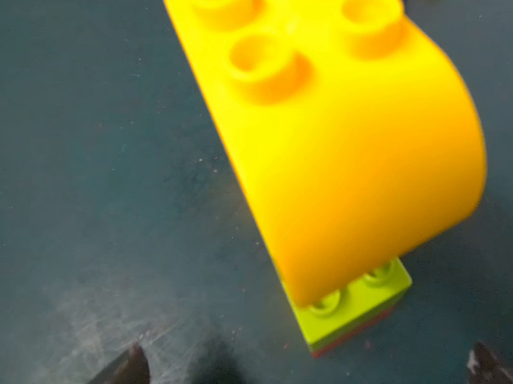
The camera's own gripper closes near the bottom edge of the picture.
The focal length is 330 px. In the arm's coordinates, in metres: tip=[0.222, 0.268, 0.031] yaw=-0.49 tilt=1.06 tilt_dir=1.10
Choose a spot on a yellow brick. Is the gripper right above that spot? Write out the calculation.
Yellow brick: at (342, 109)
Spot straight below the gripper: (301, 376)
Error right in the picture ≈ 0.009 m
Error up in the picture ≈ 0.028 m
Picture right, in the arm's axes = (cos(yaw), sin(yaw)) = (cos(-0.49), sin(-0.49)) = (0.882, -0.471)
Picture up, in the arm's axes = (-sin(yaw), cos(yaw)) = (0.471, 0.882)
Move = error right × picture right + error up × picture up = 0.009 × (0.882, -0.471) + 0.028 × (0.471, 0.882) = (0.021, 0.020) m
Goal = tip + move = (0.222, 0.268) + (0.021, 0.020) = (0.243, 0.288) m
Distance to move = √(0.021² + 0.020²) = 0.029 m
Lined up (within 0.02 m)? 0.029 ≥ 0.02, so no
